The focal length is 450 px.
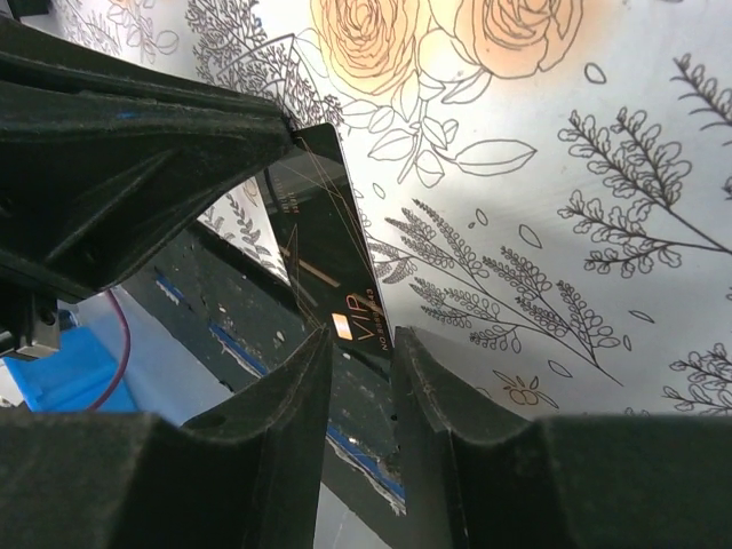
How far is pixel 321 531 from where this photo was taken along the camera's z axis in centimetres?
31.2

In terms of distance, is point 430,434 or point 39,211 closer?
point 430,434

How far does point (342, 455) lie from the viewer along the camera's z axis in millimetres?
229

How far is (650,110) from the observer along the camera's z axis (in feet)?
0.260

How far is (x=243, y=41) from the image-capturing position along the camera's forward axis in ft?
0.488

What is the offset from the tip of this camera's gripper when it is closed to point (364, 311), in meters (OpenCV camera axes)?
(0.001, -0.008, 0.016)

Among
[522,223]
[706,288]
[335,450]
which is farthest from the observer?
[335,450]

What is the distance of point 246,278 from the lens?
0.764ft

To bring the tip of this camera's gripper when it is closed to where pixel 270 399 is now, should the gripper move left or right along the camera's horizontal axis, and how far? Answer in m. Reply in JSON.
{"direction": "left", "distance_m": 0.017}

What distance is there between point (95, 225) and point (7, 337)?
0.039 m

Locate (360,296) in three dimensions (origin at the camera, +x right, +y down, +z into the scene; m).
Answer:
(-0.002, 0.006, 0.164)

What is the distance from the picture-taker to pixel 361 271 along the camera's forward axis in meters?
0.157

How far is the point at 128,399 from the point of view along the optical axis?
2.229 feet

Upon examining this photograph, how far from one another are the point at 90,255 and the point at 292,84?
0.083m

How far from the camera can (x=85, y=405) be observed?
0.633m

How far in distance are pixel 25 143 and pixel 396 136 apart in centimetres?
9.0

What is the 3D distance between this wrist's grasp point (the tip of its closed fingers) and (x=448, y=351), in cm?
2.9

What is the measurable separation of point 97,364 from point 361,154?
2.186 feet

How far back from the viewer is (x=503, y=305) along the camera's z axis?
0.121 meters

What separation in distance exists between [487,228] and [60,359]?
0.724 metres

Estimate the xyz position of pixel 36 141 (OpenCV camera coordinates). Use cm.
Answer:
(-7.5, -3.1, 10.0)

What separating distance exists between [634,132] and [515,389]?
77mm

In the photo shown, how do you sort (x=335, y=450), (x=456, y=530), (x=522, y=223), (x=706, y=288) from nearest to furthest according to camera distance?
(x=456, y=530) → (x=706, y=288) → (x=522, y=223) → (x=335, y=450)

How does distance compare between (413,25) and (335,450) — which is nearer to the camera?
(413,25)

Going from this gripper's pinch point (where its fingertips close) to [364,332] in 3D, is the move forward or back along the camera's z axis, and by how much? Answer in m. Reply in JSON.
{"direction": "forward", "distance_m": 0.022}

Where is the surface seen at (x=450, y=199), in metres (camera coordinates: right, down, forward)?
(0.022, -0.021, 0.118)
